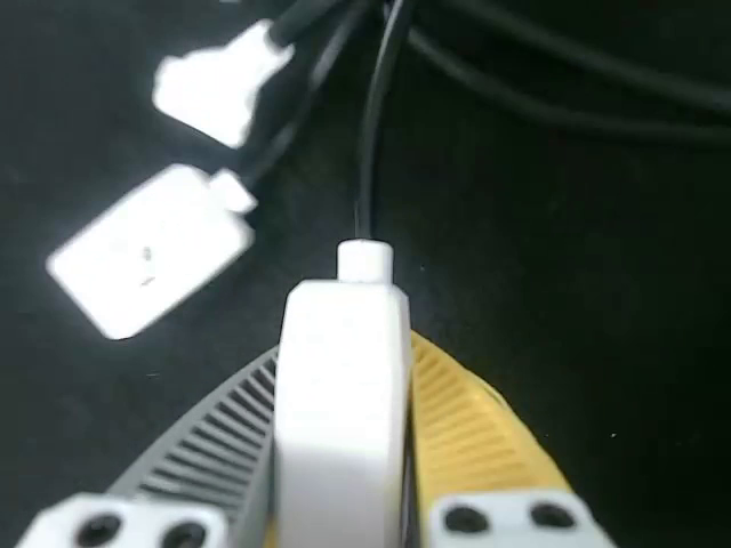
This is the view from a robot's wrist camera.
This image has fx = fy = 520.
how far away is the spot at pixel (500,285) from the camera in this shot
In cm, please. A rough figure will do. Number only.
16
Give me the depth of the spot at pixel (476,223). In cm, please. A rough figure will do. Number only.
16
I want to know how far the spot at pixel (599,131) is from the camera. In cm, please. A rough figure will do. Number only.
15
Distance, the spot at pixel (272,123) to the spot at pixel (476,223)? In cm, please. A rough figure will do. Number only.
7
